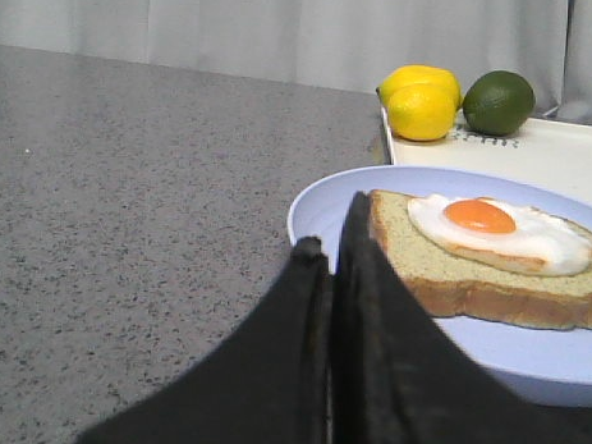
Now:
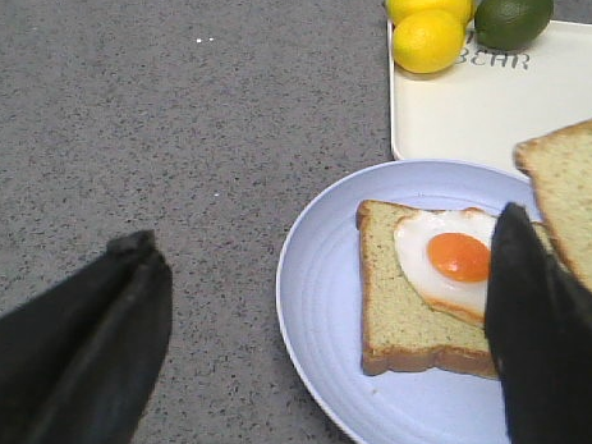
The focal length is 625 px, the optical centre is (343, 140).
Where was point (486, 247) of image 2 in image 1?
[508, 214]
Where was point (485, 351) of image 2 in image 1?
[519, 286]
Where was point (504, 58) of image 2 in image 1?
[494, 140]
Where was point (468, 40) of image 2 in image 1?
[458, 127]
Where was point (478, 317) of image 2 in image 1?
[511, 258]
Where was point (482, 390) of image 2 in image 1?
[520, 340]
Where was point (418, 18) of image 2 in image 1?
[412, 87]
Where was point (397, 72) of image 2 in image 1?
[393, 140]
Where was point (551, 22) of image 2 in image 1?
[534, 120]
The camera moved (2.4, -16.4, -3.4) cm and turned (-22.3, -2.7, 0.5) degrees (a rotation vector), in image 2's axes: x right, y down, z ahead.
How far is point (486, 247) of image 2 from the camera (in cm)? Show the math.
Same point in image 1: (508, 214)
Lens distortion: small
With the camera's turn undone = (508, 214) rotated by (22.3, 2.7, -0.5) degrees = (546, -36)
Parallax in y = -36 - 247 = -283 px
Pixels from centre = -36 - 140 = -176 px
Depth = (focal length · move down - pixels from centre · move ahead) / parallax = (625 · (-16.4) - (-176) · (-3.4)) / (-283) = (-10250 - 598.4) / (-283) = -10848.4 / (-283) = 38.3 cm
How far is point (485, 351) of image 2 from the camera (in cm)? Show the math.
Same point in image 1: (519, 286)
Lens distortion: small
With the camera's turn undone = (519, 286) rotated by (22.3, 2.7, -0.5) degrees = (549, 38)
Parallax in y = 38 - 351 = -313 px
Pixels from centre = 38 - 140 = -102 px
Depth = (focal length · move down - pixels from centre · move ahead) / parallax = (625 · (-16.4) - (-102) · (-3.4)) / (-313) = (-10250 - 346.8) / (-313) = -10596.8 / (-313) = 33.9 cm
